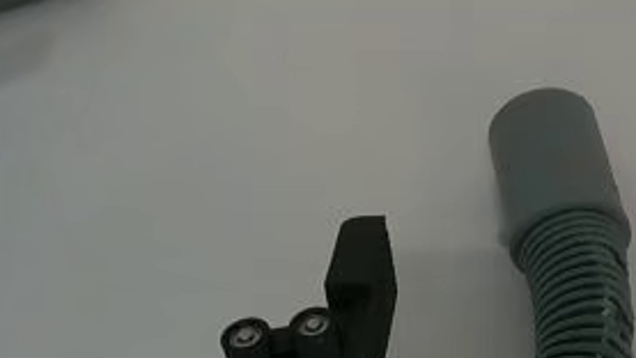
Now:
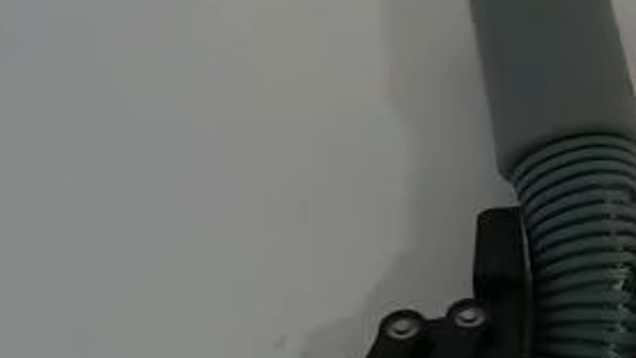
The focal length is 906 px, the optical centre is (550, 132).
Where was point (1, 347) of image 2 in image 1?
out of view
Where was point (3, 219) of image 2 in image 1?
[37, 349]
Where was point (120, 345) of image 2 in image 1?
out of view
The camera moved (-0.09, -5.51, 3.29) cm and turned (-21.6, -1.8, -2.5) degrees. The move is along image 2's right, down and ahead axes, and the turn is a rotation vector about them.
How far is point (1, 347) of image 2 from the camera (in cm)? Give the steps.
Same point in image 1: out of view, so can't triangulate
Depth: about 18.1 cm
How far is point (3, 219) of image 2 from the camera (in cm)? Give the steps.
Same point in image 1: (37, 349)
Lens distortion: too large to triangulate
Depth: about 19.1 cm
